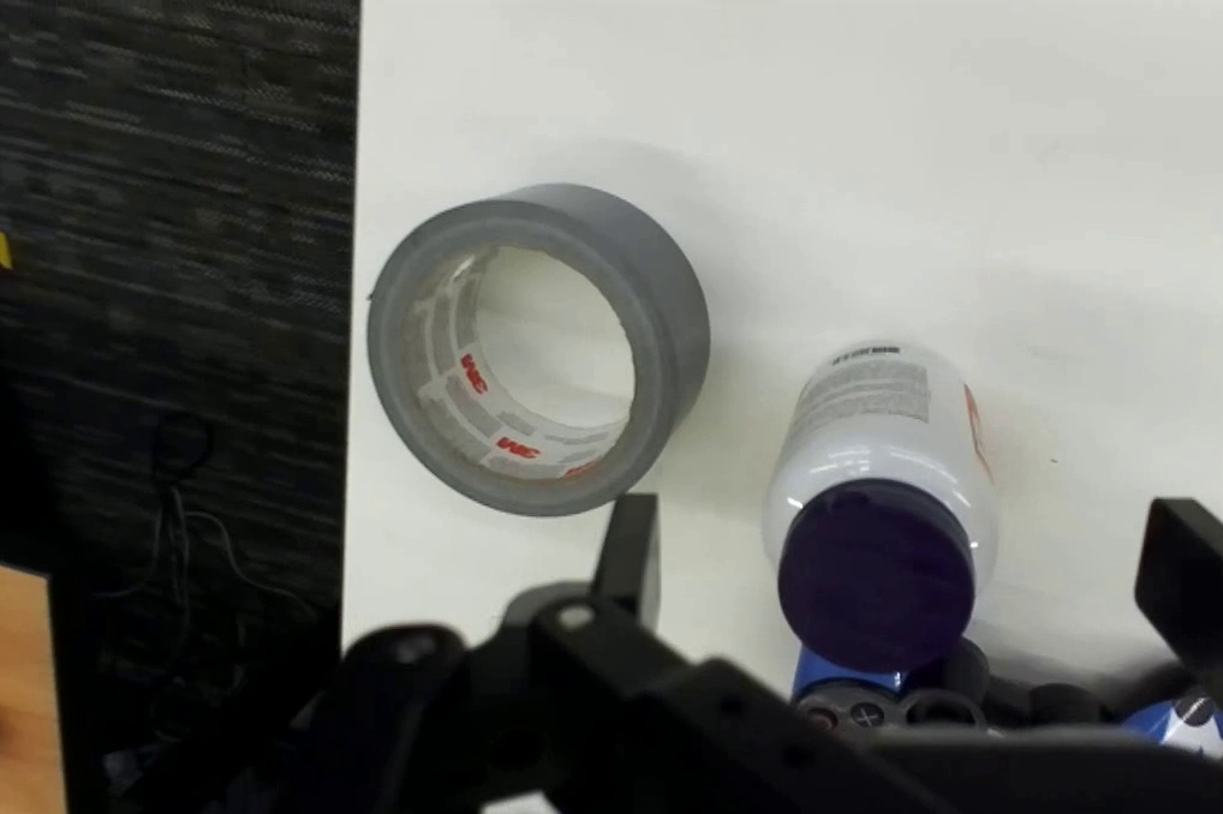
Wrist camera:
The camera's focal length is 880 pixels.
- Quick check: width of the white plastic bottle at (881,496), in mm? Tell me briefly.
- Around 58 mm across.
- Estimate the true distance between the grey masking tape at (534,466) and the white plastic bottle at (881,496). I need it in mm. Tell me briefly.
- About 139 mm, straight-line.
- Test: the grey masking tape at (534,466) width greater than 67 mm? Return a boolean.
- True
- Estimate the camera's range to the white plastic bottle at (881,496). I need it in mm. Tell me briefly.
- 205 mm from the camera.
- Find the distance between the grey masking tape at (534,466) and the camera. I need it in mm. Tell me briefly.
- It's roughly 298 mm from the lens.
